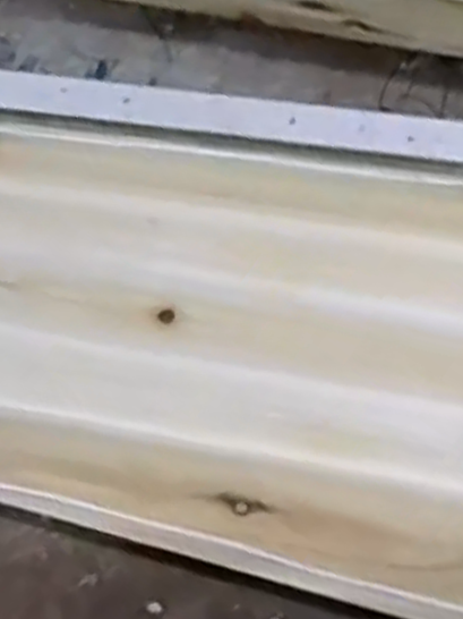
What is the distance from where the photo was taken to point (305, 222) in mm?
446

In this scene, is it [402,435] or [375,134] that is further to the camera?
[375,134]

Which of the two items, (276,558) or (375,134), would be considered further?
(375,134)

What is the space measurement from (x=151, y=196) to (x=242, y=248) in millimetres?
62

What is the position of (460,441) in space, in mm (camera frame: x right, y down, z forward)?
(112, 64, 403)

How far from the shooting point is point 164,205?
465 mm

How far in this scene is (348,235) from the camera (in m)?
0.440

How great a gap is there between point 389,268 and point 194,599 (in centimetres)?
18.7

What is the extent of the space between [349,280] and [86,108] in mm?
185

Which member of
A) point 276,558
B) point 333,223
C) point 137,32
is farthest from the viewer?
point 137,32

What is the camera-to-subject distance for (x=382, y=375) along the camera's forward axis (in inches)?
16.55

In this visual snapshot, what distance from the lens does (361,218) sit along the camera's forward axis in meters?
0.442

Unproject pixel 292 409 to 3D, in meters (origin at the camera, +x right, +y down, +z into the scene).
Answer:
(0.031, 0.050, 0.422)

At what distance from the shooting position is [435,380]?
0.415 m

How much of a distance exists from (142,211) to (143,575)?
18.7 centimetres

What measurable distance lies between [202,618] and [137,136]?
0.845 ft

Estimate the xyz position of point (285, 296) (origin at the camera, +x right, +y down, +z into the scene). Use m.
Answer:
(0.029, -0.007, 0.439)

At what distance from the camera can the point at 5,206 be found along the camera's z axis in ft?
1.572

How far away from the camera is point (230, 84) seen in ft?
1.630

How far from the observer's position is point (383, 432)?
1.350ft

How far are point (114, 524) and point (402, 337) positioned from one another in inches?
6.58

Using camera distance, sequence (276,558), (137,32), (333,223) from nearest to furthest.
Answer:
(276,558)
(333,223)
(137,32)

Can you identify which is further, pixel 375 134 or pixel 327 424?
pixel 375 134
